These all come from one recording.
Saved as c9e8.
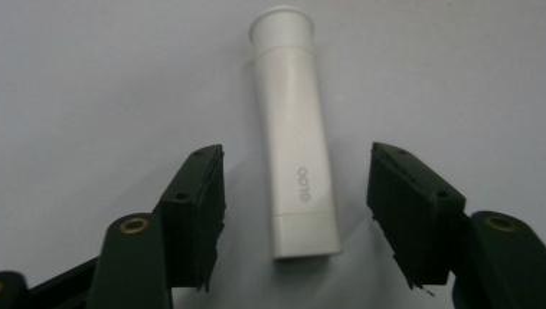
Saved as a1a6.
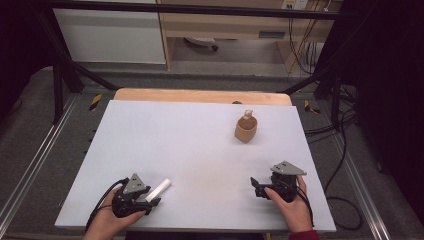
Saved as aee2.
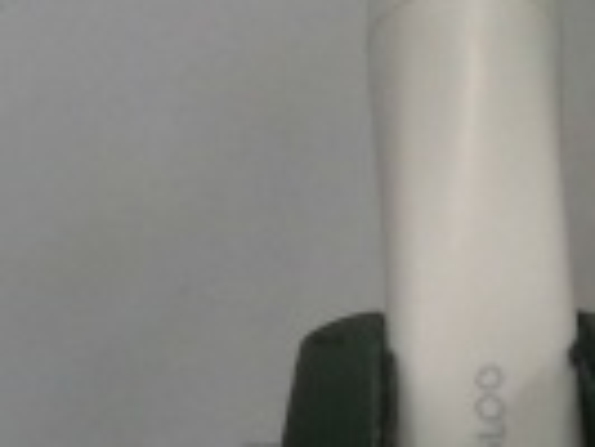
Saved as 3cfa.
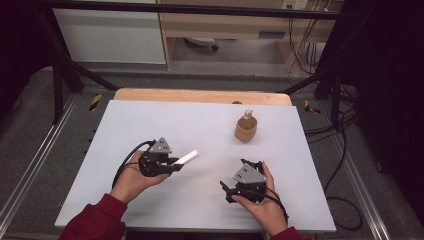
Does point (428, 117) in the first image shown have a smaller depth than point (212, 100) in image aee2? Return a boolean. True
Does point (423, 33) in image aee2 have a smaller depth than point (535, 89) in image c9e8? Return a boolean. True
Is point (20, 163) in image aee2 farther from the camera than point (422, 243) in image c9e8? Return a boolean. True
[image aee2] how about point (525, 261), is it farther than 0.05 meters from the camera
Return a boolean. True
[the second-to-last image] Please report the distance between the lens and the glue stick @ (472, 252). 0.086 meters.
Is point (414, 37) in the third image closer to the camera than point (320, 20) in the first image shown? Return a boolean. True
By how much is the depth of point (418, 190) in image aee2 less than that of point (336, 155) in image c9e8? 0.031 meters.
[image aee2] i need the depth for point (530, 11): 0.098 meters.
